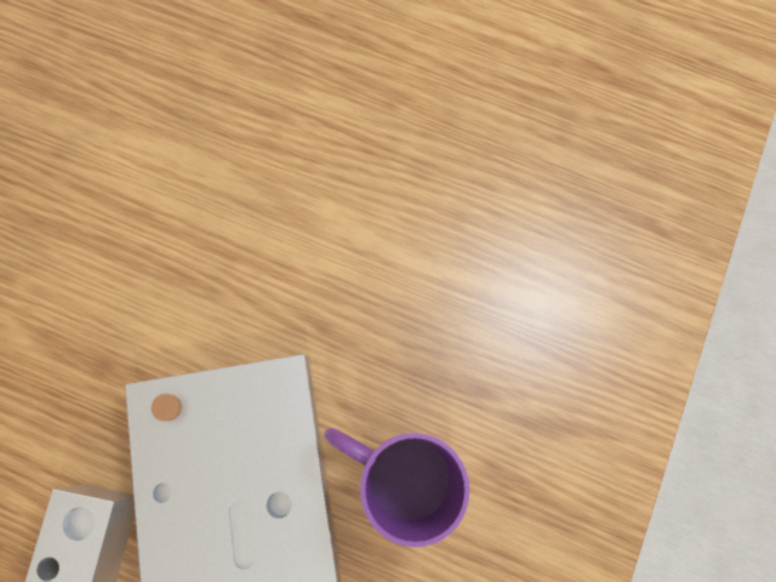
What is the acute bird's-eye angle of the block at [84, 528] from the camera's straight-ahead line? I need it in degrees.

11 degrees.

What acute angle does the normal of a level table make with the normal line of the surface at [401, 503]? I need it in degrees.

0 degrees.

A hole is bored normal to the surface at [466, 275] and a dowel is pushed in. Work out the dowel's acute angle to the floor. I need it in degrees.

90 degrees.

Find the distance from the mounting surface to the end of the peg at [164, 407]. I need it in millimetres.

8 mm.

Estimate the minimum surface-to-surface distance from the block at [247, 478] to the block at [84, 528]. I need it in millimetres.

7 mm.

